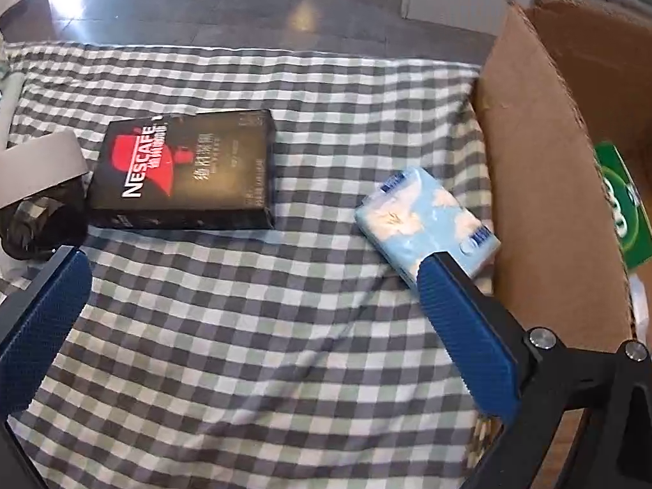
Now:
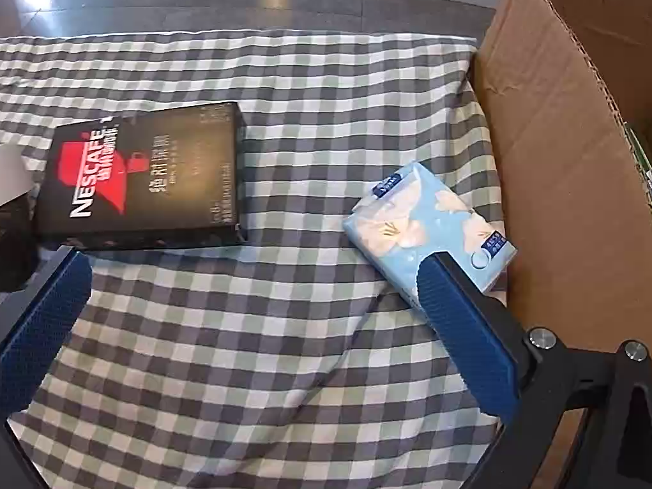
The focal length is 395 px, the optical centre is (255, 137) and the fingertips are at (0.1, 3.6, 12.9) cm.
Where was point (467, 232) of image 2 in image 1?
[458, 223]
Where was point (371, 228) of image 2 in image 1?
[378, 217]
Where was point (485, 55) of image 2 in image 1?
[484, 80]
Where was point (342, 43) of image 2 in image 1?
[362, 66]
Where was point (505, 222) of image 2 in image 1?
[493, 221]
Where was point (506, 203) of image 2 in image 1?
[495, 205]
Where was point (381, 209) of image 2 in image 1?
[386, 202]
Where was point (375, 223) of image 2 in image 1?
[380, 214]
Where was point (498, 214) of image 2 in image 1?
[488, 214]
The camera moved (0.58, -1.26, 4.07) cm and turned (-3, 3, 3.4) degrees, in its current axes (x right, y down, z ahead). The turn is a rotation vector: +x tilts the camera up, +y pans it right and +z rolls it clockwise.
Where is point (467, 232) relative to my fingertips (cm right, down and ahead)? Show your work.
Same point in image 1: (458, 223)
Lens distortion: large, but it mostly cancels out here
Without the rotation = (458, 223) rotated by (3, -3, -3.4) degrees = (435, 189)
Shift in y = 189 - 232 = -43 px
Pixels from centre = 189 - 137 = 52 px
Depth = (focal length * move down - pixels from centre * move ahead) / shift = (395 * (-1.26) - 52 * 4.07) / (-43) = (-497.7 - 211.64) / (-43) = -709.34 / (-43) = 16.5 cm
Right of the camera ~ 10.2 cm
Down from the camera ~ 4.5 cm
Offset = (right, down, depth) - fingertips = (10.2, 4.5, 16.5) - (0.1, 3.6, 12.9) = (10.1, 0.9, 3.6) cm
Between the fingers? no
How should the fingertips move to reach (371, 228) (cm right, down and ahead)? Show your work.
Same point in image 1: (378, 217)
Lens distortion: small
Without the rotation = (378, 217) rotated by (3, -3, -3.4) degrees = (359, 188)
Shift in y = 188 - 228 = -40 px
Pixels from centre = 188 - 137 = 51 px
Depth = (focal length * move down - pixels from centre * move ahead) / shift = (395 * (-1.26) - 51 * 4.07) / (-40) = (-497.7 - 207.57) / (-40) = -705.27 / (-40) = 17.6 cm
Right of the camera ~ 5.5 cm
Down from the camera ~ 4.3 cm
Offset = (right, down, depth) - fingertips = (5.5, 4.3, 17.6) - (0.1, 3.6, 12.9) = (5.4, 0.7, 4.7) cm
Between the fingers? no
